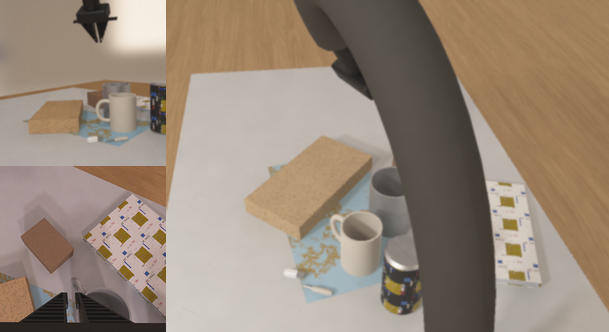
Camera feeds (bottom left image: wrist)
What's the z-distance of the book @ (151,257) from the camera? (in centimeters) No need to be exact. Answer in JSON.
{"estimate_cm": 41}
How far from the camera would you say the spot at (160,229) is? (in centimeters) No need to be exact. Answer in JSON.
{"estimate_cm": 44}
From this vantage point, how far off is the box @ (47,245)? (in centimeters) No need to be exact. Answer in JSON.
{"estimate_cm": 36}
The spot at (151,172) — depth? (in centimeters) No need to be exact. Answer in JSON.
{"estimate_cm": 135}
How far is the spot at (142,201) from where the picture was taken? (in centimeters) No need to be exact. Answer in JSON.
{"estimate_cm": 48}
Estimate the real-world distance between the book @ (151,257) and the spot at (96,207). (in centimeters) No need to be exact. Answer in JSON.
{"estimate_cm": 17}
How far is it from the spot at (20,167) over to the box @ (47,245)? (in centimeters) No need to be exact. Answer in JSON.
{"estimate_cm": 26}
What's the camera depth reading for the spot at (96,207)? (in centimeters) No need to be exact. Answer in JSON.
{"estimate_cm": 46}
